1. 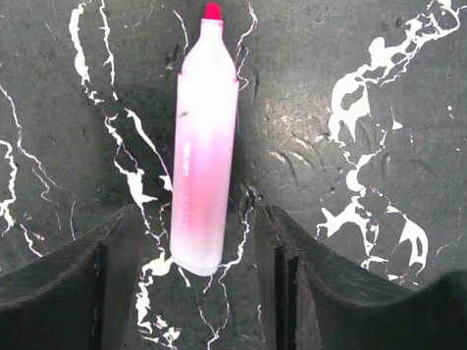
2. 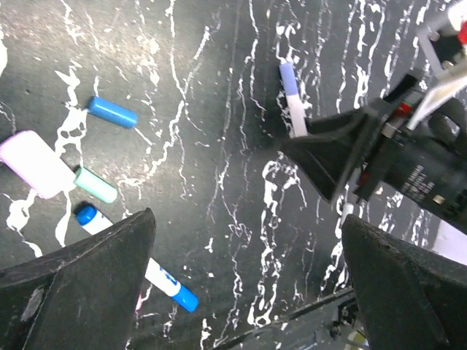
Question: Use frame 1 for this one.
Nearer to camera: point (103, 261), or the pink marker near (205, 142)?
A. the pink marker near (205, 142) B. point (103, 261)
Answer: B

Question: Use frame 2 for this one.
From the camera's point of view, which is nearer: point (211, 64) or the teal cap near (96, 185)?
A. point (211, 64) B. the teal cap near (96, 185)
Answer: B

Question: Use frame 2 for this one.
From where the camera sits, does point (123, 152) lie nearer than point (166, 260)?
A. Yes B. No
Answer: A

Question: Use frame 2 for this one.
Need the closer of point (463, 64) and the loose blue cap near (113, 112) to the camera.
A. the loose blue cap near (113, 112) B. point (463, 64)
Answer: B

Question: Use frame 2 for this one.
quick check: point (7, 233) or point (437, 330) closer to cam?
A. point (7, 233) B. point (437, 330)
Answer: B

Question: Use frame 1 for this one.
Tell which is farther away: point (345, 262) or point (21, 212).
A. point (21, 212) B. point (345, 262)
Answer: A

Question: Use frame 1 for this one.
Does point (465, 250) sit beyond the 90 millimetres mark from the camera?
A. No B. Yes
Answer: B

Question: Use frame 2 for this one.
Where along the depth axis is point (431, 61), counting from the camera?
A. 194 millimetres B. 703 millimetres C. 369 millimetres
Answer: A

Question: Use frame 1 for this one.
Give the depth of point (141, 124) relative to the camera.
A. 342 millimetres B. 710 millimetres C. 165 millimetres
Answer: C

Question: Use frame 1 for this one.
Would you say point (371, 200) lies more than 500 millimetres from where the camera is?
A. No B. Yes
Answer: A

